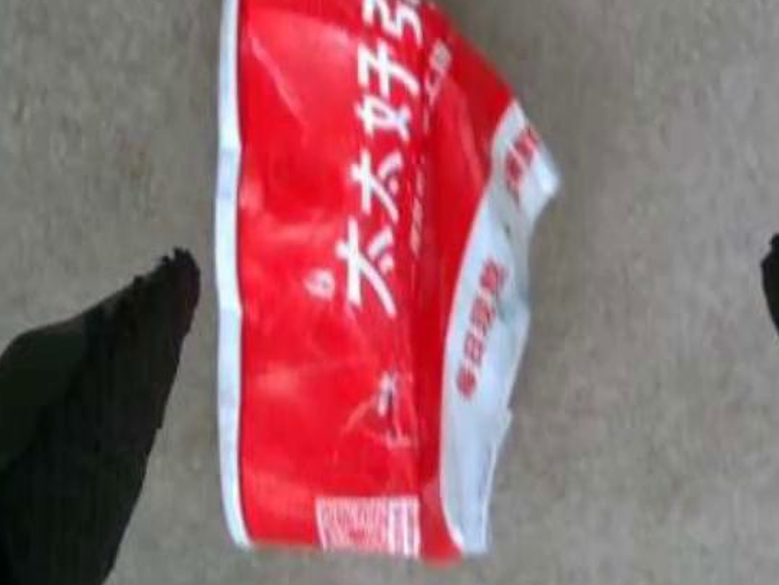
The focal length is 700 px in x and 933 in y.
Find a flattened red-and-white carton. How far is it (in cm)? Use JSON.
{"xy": [368, 263], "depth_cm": 22.5}
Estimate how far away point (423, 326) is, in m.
0.219
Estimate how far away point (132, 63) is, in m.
0.213
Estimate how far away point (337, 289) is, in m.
0.230
